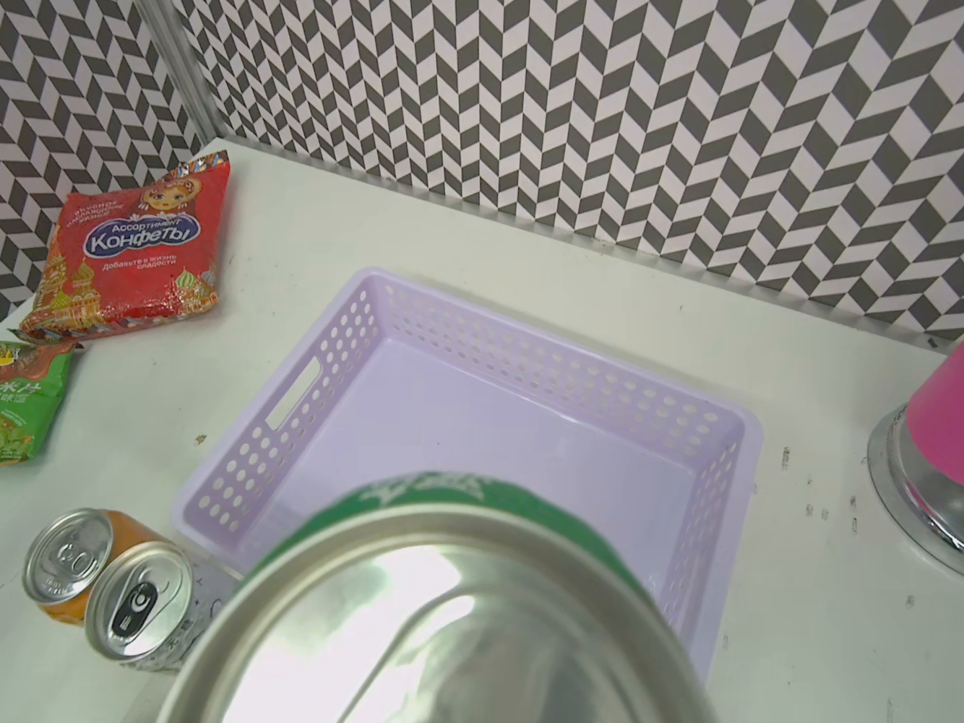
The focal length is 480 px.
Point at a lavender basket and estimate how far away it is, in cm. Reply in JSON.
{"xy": [418, 382], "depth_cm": 46.7}
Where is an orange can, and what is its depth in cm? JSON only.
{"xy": [91, 535], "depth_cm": 29.5}
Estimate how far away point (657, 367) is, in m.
0.455
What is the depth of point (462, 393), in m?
0.457
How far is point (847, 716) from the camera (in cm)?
31.3
